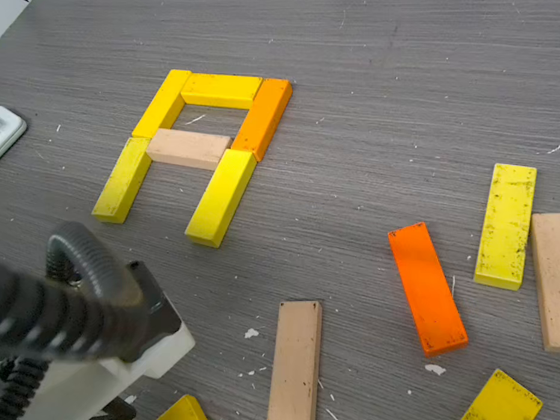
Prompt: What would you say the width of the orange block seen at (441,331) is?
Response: 3 centimeters

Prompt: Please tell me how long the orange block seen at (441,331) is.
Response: 9 centimeters

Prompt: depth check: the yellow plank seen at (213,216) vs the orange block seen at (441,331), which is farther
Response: the yellow plank

